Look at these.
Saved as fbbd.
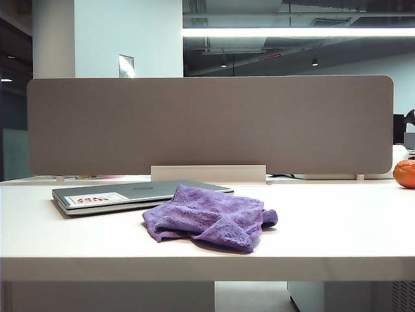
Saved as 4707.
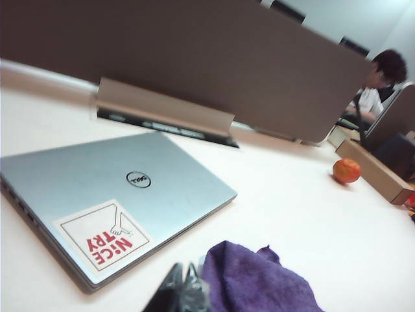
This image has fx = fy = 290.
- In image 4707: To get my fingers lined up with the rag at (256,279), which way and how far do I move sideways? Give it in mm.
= right by 67
